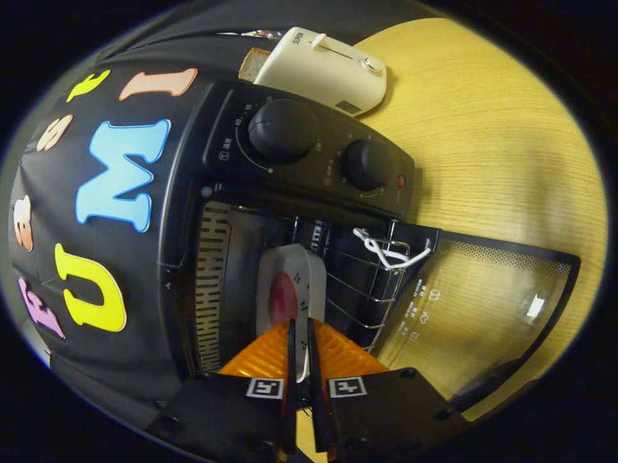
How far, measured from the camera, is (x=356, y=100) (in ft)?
0.656

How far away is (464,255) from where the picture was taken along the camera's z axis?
130 millimetres

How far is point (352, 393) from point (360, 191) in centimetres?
12.1

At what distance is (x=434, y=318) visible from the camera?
0.137 meters

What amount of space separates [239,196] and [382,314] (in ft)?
0.446

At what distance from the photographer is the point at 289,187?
10.5 centimetres

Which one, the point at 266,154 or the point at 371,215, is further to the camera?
the point at 371,215

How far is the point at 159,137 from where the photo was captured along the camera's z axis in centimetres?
43.6

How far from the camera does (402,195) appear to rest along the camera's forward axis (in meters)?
0.148

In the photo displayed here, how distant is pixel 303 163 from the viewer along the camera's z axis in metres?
0.106

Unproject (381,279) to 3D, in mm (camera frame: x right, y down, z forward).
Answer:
(54, 40, 146)

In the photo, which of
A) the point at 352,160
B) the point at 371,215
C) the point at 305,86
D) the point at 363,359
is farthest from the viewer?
the point at 305,86

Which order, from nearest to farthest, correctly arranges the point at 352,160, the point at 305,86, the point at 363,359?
the point at 363,359, the point at 352,160, the point at 305,86

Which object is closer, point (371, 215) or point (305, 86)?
point (371, 215)

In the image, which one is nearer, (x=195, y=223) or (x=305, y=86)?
(x=195, y=223)

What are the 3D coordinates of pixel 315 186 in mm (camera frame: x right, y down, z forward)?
(3, -28, 111)

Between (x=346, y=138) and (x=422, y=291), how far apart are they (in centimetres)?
14.9

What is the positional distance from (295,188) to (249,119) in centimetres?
4.9

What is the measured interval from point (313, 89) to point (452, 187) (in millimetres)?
186

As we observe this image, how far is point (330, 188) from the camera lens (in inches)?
4.59

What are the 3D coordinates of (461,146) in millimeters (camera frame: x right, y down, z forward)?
(132, -86, 133)

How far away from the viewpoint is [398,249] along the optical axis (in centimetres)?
13.5

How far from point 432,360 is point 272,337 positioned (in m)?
0.139
